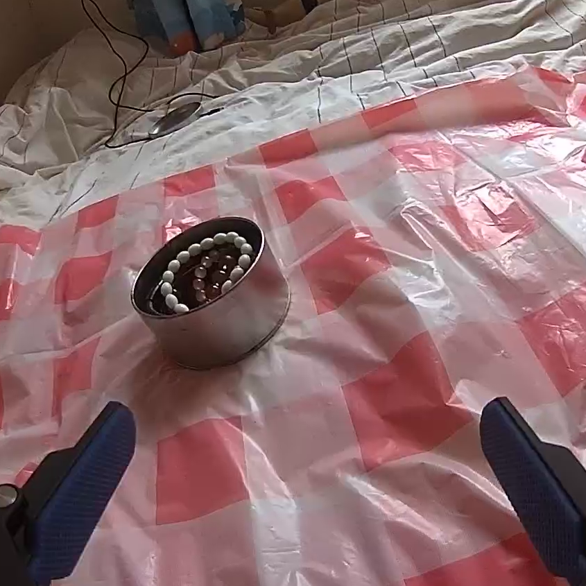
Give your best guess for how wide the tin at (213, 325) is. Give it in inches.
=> About 3.5 inches across.
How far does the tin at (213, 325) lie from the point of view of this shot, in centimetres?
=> That's 24.2 centimetres.
